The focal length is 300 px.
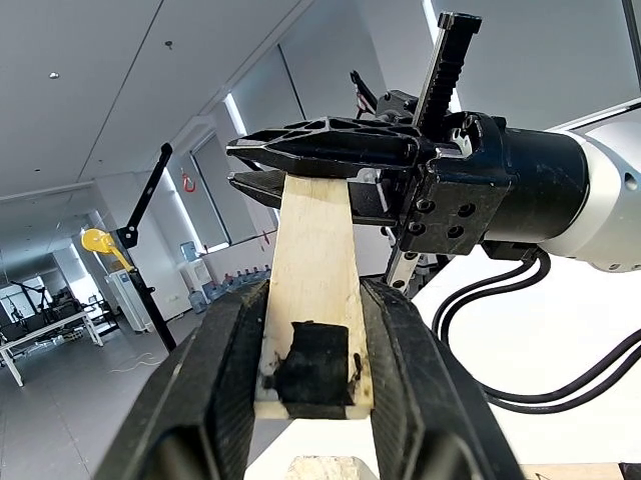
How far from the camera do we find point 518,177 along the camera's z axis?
0.434 ft

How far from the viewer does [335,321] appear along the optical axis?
8.6 cm

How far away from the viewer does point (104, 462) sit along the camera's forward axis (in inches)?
1.81

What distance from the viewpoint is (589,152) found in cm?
14.3

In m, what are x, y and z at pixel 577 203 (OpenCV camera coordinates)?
(0.117, -0.027, 0.139)

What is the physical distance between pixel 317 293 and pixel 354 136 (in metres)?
0.07

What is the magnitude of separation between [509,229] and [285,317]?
124 millimetres

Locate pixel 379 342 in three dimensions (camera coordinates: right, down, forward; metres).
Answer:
(0.014, 0.019, 0.072)

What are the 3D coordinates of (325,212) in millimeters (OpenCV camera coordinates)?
(2, -19, 115)

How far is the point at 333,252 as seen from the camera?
0.343 feet

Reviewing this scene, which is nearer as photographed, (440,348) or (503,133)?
(440,348)

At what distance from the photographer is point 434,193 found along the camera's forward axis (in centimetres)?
12.6

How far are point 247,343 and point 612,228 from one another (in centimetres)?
17.3

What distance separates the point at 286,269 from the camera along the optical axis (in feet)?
0.32

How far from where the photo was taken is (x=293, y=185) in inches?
4.88

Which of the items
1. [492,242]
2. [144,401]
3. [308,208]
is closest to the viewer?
[144,401]

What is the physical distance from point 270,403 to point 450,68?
0.15 metres

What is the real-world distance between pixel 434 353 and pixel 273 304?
0.05 m

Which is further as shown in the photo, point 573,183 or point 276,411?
point 573,183

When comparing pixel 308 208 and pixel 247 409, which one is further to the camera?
pixel 308 208

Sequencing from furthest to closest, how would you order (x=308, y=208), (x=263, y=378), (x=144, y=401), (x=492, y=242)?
(x=492, y=242) → (x=308, y=208) → (x=263, y=378) → (x=144, y=401)

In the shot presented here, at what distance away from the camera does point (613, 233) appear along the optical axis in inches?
5.65
